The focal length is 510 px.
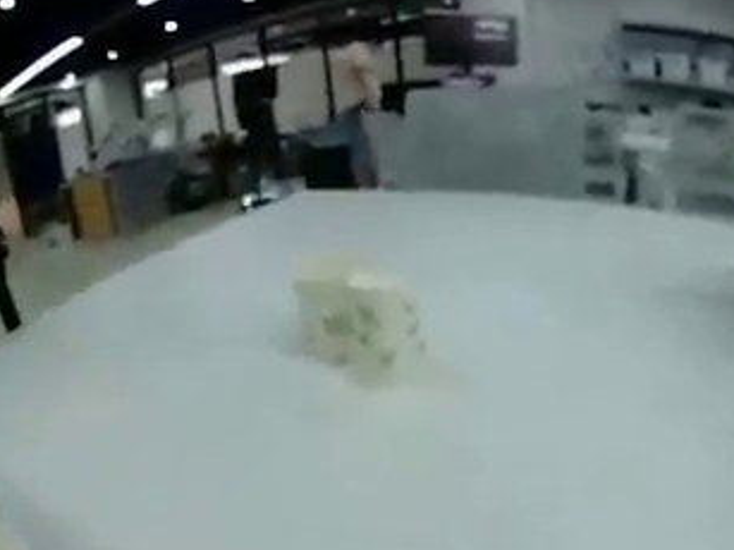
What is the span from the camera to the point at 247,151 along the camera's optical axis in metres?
5.766

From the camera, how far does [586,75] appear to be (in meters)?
4.428

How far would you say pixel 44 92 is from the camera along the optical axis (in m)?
5.351

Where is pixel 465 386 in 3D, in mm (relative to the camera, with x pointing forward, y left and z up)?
(392, -79, -87)

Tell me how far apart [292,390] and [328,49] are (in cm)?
616.7

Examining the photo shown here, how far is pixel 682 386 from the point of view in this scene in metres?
0.355

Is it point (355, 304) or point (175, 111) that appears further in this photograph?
point (175, 111)

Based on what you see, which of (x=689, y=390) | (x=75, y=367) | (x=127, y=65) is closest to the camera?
(x=689, y=390)

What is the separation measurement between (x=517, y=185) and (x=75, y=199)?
212.24 inches

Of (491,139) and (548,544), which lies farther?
(491,139)

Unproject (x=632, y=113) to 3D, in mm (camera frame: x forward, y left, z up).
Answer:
(4296, -2530, 1682)

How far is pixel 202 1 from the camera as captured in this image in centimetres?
515.0

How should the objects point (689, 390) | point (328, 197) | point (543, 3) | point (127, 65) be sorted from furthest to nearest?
point (127, 65) > point (543, 3) > point (328, 197) > point (689, 390)

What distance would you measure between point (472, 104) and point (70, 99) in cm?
633.2

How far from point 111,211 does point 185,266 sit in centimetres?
480.6

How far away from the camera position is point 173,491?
11.82 inches

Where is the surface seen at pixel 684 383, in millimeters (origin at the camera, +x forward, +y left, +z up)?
(357, -267, -79)

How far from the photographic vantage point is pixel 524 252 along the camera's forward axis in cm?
70.2

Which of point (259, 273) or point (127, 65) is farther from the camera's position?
point (127, 65)

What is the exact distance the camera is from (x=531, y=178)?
1.086m

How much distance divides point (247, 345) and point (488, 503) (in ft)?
1.016

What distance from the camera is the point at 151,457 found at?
33.8cm

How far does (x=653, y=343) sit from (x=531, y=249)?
305 mm
